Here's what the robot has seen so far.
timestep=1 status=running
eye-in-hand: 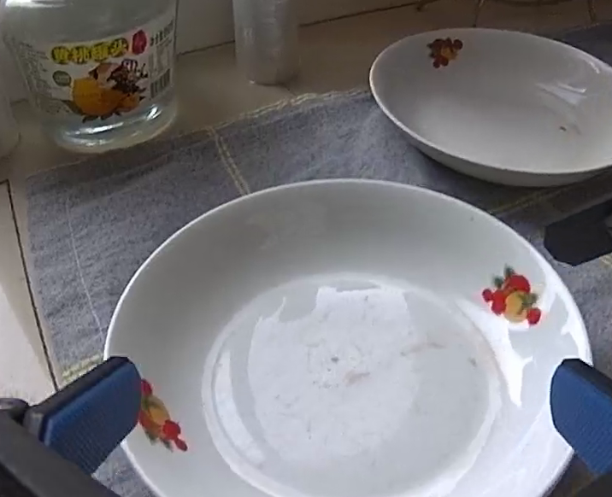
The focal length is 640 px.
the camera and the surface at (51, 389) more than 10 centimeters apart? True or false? True.
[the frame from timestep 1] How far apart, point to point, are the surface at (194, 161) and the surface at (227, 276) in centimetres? Just about 11.7 centimeters.
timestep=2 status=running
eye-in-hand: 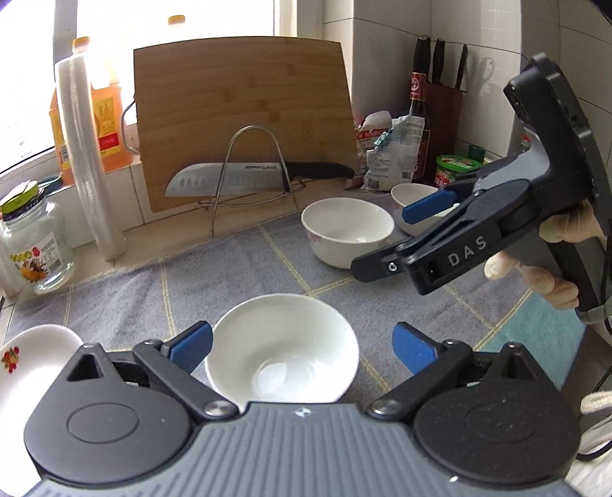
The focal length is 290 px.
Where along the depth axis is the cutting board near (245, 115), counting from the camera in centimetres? Approximately 38.3 centimeters.
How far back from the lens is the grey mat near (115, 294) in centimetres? 30.0 centimeters.
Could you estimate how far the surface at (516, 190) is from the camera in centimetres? Estimated at 11.2 centimeters.
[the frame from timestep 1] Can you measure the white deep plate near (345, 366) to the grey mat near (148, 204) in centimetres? Somewhere around 15.2 centimeters.
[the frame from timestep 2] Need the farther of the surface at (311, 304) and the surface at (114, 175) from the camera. The surface at (114, 175), I'd say.
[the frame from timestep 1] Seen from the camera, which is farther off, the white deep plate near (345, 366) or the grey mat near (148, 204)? the grey mat
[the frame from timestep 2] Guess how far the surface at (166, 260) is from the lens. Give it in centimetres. The camera is 35.8 centimeters from the surface at (166, 260).
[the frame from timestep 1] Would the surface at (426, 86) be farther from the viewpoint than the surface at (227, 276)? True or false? True.
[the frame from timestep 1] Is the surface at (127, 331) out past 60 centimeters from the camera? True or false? False.
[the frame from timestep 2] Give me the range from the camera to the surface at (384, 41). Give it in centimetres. I'd say 47.7 centimeters.
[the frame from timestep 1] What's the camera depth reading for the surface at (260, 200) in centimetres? The depth is 29.4 centimeters.
